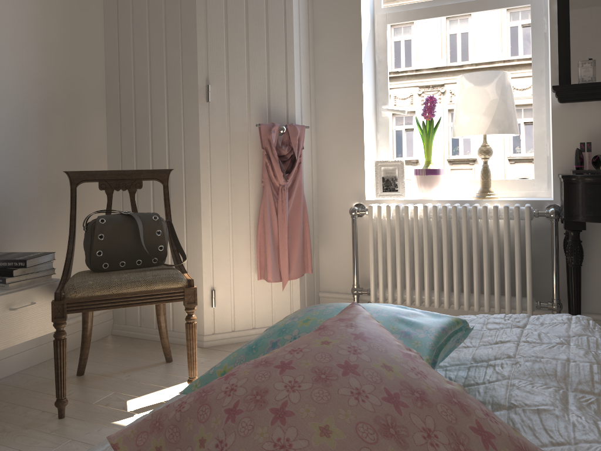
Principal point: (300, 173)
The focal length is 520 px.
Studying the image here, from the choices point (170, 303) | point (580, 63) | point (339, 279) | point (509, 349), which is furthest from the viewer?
point (339, 279)

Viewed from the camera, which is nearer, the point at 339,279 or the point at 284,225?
the point at 284,225

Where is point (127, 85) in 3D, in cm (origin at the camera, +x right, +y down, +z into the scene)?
(-93, -47, 277)

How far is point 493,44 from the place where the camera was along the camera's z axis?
2861mm

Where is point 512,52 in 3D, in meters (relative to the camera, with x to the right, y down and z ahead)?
(1.15, -0.66, 2.82)

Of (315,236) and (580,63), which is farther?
(315,236)

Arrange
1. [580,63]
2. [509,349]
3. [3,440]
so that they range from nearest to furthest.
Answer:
[509,349], [3,440], [580,63]

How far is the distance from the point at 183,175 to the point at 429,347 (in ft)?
6.72

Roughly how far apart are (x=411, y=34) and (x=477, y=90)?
2.08 feet

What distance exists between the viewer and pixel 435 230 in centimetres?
260

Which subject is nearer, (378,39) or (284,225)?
(284,225)

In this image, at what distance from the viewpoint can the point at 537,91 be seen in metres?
2.76

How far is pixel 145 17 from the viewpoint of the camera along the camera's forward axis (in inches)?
107

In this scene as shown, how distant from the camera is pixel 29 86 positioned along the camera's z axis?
2405 mm

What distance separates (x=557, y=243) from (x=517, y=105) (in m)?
0.80

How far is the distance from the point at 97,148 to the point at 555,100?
2.35 metres

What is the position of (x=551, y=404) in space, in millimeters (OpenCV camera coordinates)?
(342, 315, 704)

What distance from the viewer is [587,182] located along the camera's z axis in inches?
83.3

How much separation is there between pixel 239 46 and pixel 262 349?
2104 mm

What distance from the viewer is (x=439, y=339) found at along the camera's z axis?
788 millimetres

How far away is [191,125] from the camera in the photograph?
2.60 m

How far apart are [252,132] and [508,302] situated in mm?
1506

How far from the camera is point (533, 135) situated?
9.14 feet
